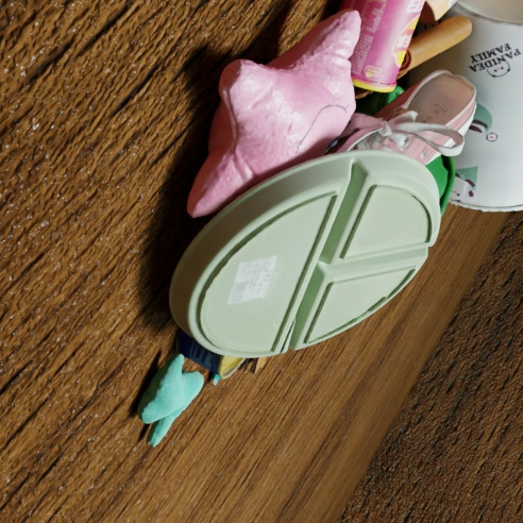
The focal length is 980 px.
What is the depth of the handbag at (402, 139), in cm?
96.3
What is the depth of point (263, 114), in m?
0.694
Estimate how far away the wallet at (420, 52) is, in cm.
94.1
